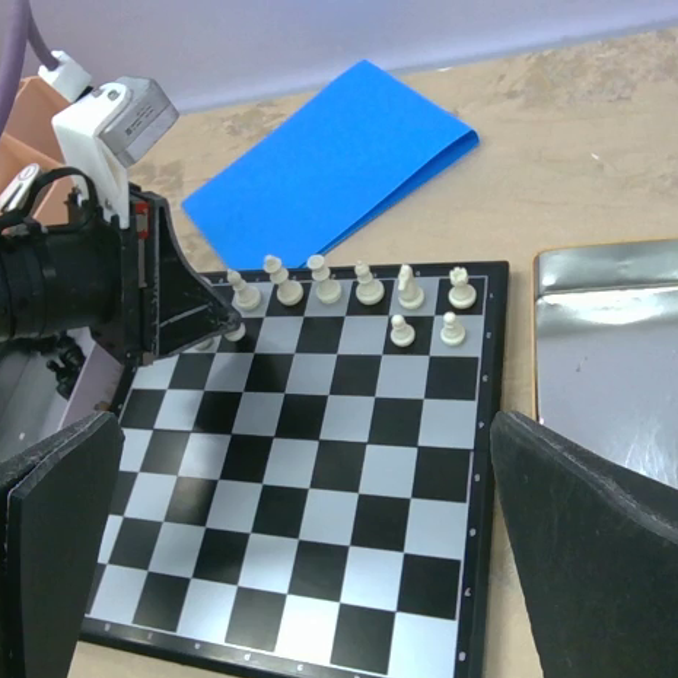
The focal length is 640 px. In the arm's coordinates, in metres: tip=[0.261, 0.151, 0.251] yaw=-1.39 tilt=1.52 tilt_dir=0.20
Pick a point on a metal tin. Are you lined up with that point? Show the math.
Metal tin: pixel (661, 379)
Going straight down, the gripper lands at: (451, 631)
Gap right in the image ~ 0.139 m
Gap up in the image ~ 0.131 m
Image right, in the arm's axes = (cos(yaw), sin(yaw)) = (cos(-1.39), sin(-1.39)) = (0.180, -0.984)
Image up, in the arm's axes = (-sin(yaw), cos(yaw)) = (0.984, 0.180)
Move = gap right * image right + gap up * image up = 0.139 * (0.180, -0.984) + 0.131 * (0.984, 0.180) = (0.154, -0.113) m
New position = tip + move = (0.261, 0.151) + (0.154, -0.113) = (0.415, 0.038) m
Distance to move = sqrt(0.154**2 + (-0.113)**2) = 0.191 m
Lined up (within 0.02 m)? 0.191 >= 0.02, so no
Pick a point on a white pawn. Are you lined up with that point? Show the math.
White pawn: pixel (369, 290)
Going straight down, the gripper lands at: (451, 631)
Gap right in the image ~ -0.026 m
Gap up in the image ~ 0.224 m
Image right, in the arm's axes = (cos(yaw), sin(yaw)) = (cos(-1.39), sin(-1.39)) = (0.180, -0.984)
Image up, in the arm's axes = (-sin(yaw), cos(yaw)) = (0.984, 0.180)
Move = gap right * image right + gap up * image up = -0.026 * (0.180, -0.984) + 0.224 * (0.984, 0.180) = (0.216, 0.066) m
New position = tip + move = (0.261, 0.151) + (0.216, 0.066) = (0.477, 0.217) m
Distance to move = sqrt(0.216**2 + 0.066**2) = 0.226 m
Lined up (within 0.02 m)? 0.226 >= 0.02, so no
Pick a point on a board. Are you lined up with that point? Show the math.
Board: pixel (292, 557)
Going straight down, the gripper lands at: (451, 631)
Gap right in the image ~ -0.086 m
Gap up in the image ~ 0.046 m
Image right, in the arm's axes = (cos(yaw), sin(yaw)) = (cos(-1.39), sin(-1.39)) = (0.180, -0.984)
Image up, in the arm's axes = (-sin(yaw), cos(yaw)) = (0.984, 0.180)
Move = gap right * image right + gap up * image up = -0.086 * (0.180, -0.984) + 0.046 * (0.984, 0.180) = (0.030, 0.093) m
New position = tip + move = (0.261, 0.151) + (0.030, 0.093) = (0.291, 0.244) m
Distance to move = sqrt(0.030**2 + 0.093**2) = 0.098 m
Lined up (within 0.02 m)? 0.098 >= 0.02, so no
